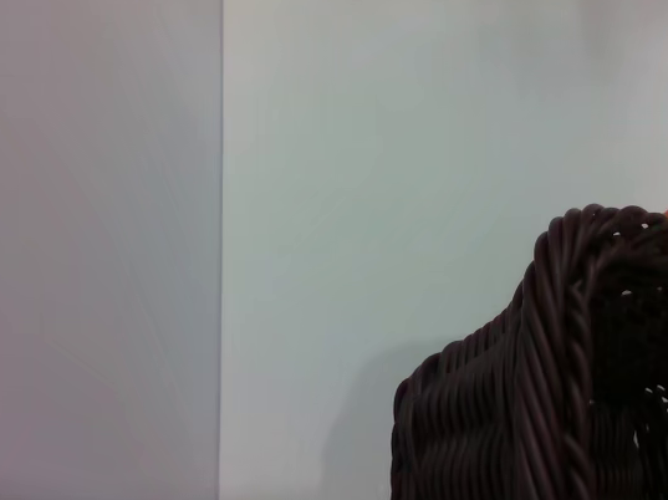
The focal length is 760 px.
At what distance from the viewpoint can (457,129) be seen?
1.449 ft

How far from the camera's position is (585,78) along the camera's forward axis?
0.442 m

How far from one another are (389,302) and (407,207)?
58 millimetres

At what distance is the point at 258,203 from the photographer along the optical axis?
449 mm

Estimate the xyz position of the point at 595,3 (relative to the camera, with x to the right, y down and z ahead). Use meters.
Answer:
(0.158, -0.150, 0.459)

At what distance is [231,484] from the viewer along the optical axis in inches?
15.35

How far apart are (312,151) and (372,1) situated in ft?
0.366

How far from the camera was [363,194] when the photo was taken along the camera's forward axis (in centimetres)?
43.7

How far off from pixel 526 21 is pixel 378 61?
9.3 centimetres

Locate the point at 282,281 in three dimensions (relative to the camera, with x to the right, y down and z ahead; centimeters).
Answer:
(-2.9, 1.8, 42.7)

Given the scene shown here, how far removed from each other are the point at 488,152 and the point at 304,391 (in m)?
0.170

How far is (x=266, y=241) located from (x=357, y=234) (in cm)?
5.3

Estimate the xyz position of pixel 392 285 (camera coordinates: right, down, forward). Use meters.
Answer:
(0.032, 0.019, 0.413)

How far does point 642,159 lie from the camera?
41.9 centimetres

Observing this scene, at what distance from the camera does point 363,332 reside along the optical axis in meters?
0.407

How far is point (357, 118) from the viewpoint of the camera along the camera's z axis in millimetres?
457

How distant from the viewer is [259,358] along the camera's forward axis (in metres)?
0.412

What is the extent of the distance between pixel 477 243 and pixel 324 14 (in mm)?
188
